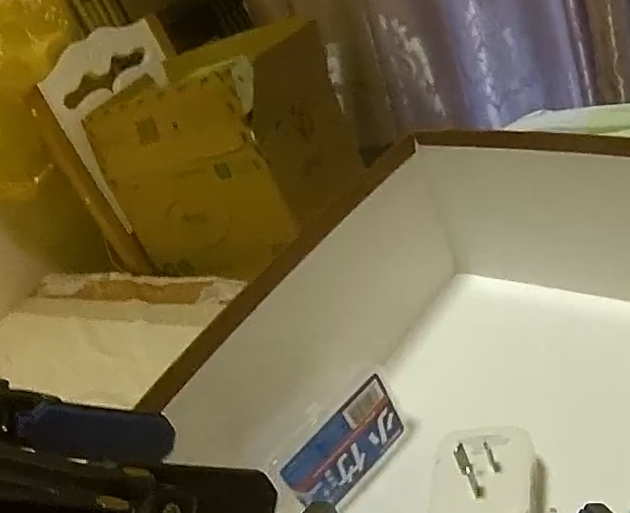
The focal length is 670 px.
I'd like the distance from the camera to the point at x=34, y=76. (in inches) Answer in JSON.

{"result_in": 49.6}

Is the distance from the camera to the point at x=382, y=94 greater than the distance to the point at x=392, y=460? Answer in JSON.

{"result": true}

How far off is the point at x=462, y=226 from whoever took this picture, in inches? Answer in JSON.

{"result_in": 17.7}

From the viewpoint of this shot, is the point at x=405, y=232 under 10 inches away? Answer in JSON.

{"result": false}

Give the 3D distance separating the point at x=405, y=232 and the point at x=392, y=460. (in inches) Answer in JSON.

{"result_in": 5.7}

Need depth of the point at x=439, y=499 from the camera. (in inches) Answer in JSON.

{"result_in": 11.9}

